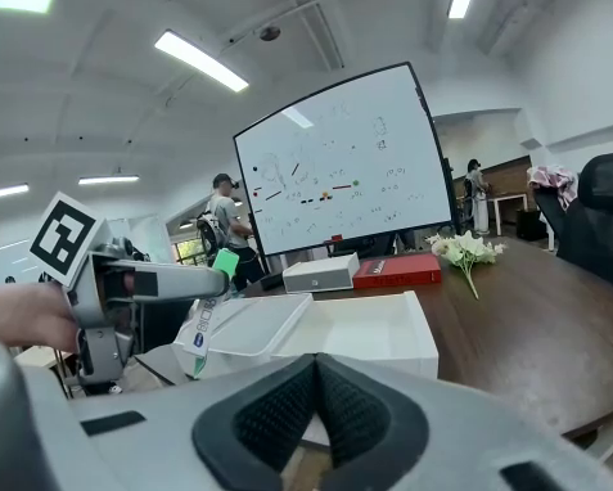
Where along the depth axis is point <470, 211>, counting from the camera in meters?
Roughly 3.30 metres.
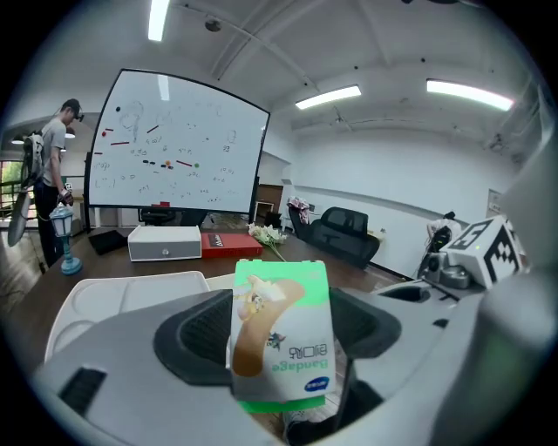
Where along the depth axis is point <274, 144>, counting from the camera in meters?
Roughly 3.21 metres.
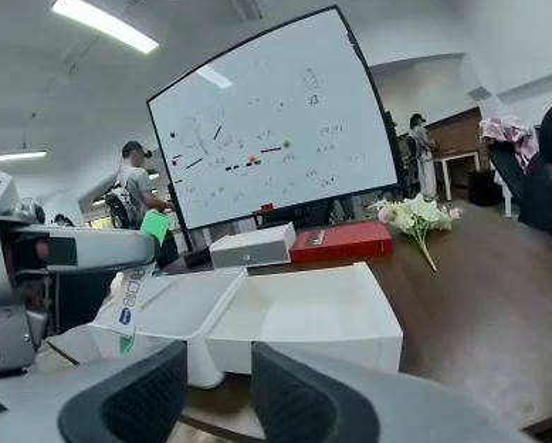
Where along the depth axis is point <214, 111>, counting from the camera in meters?
Roughly 1.06 metres.
